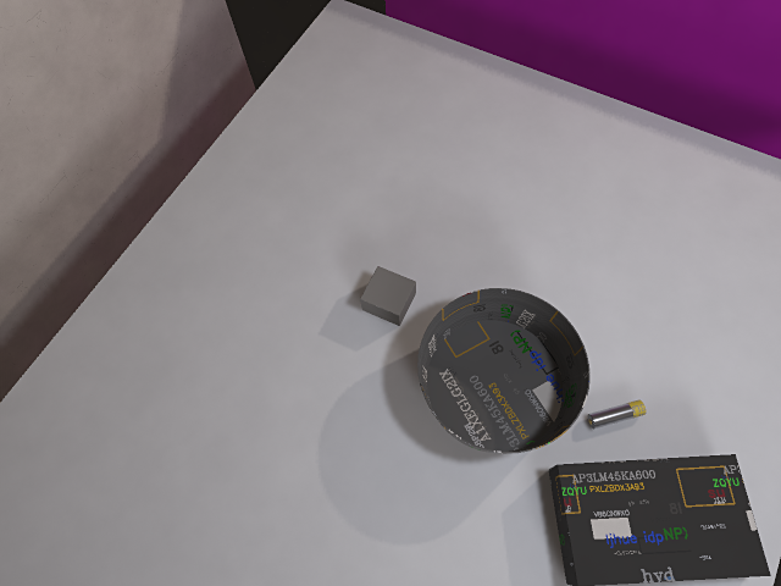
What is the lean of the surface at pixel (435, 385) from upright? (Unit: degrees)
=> Around 89°
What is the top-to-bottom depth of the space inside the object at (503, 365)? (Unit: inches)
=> Around 2.2 in
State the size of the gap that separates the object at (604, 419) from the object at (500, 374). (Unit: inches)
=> Around 0.9 in
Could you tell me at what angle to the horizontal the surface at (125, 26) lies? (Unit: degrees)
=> Around 90°
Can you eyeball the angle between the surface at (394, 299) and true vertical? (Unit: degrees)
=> Around 90°
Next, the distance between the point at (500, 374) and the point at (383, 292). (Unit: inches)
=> Around 5.4 in
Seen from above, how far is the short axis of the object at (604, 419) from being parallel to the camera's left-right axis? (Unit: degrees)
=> Around 80°
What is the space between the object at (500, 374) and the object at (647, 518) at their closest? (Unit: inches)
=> Around 0.8 in
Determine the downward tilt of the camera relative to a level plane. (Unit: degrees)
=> Around 66°
